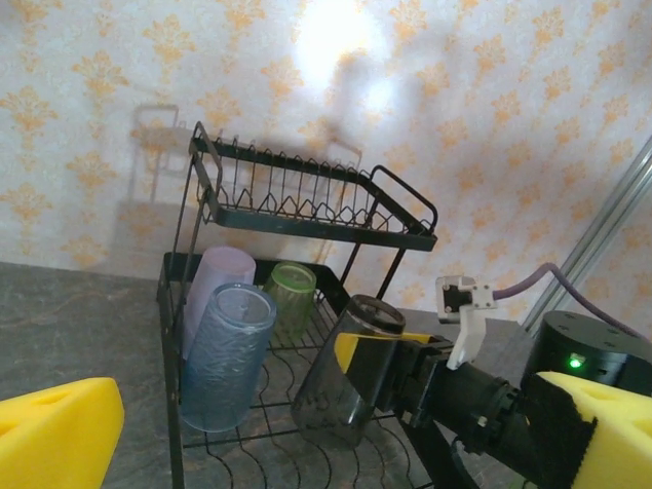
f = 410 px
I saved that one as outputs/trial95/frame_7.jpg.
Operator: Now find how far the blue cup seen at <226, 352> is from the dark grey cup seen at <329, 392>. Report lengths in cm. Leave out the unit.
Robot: 10.6
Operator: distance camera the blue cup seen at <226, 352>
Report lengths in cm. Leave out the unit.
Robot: 36.2
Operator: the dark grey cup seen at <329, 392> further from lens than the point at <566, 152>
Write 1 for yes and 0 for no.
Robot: 0
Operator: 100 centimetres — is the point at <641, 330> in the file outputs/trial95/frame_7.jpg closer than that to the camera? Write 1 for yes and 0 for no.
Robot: 1
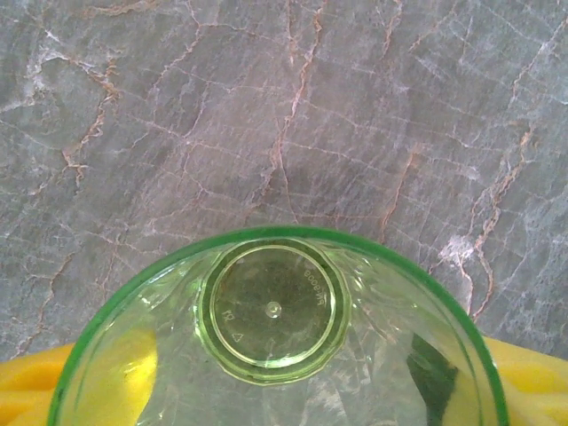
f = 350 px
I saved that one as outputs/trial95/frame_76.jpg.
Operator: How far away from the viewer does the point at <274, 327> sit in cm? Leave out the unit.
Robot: 13.0
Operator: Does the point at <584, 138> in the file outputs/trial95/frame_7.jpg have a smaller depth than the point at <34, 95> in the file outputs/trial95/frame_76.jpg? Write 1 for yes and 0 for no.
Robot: 0
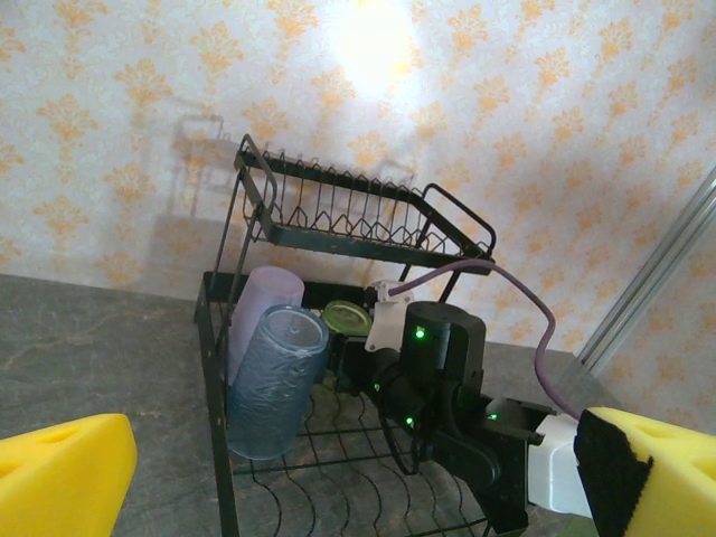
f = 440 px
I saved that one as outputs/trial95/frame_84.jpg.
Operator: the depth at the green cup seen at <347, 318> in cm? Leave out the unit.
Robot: 48.5
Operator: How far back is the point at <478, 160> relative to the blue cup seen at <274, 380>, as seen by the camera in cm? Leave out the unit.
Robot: 27.0
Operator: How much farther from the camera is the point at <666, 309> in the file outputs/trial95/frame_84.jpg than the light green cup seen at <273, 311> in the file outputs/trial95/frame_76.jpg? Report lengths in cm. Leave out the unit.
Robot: 70.0
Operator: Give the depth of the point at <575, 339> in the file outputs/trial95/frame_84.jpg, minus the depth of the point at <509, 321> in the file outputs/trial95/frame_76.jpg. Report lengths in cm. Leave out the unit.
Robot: 78.7
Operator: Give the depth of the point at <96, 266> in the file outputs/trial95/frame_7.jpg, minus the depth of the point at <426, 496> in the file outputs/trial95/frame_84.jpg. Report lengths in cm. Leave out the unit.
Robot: 12.7
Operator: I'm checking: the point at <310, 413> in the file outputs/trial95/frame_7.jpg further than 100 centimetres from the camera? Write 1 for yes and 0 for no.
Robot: 0
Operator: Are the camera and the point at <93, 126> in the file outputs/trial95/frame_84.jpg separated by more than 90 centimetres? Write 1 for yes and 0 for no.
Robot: 0
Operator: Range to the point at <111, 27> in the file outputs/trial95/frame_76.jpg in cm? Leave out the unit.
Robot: 12.4
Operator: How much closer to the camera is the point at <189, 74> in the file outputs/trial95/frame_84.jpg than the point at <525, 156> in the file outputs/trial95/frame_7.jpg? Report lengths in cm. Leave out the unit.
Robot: 19.9
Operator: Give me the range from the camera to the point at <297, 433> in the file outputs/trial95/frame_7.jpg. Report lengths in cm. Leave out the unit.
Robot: 45.0
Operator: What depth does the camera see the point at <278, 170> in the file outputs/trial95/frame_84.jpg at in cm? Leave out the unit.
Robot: 56.0
